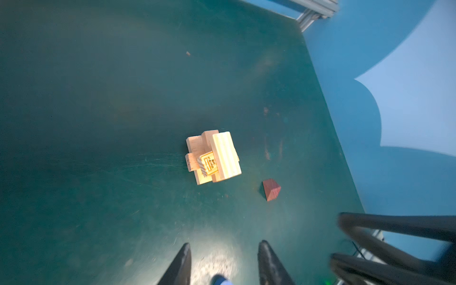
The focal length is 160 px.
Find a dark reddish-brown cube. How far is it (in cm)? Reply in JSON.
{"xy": [271, 189], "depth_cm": 32.0}
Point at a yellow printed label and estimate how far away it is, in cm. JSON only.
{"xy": [208, 164], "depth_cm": 22.0}
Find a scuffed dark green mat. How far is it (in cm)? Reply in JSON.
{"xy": [98, 148], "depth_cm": 21.0}
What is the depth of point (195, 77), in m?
0.303
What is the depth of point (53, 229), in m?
0.176
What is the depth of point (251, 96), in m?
0.368
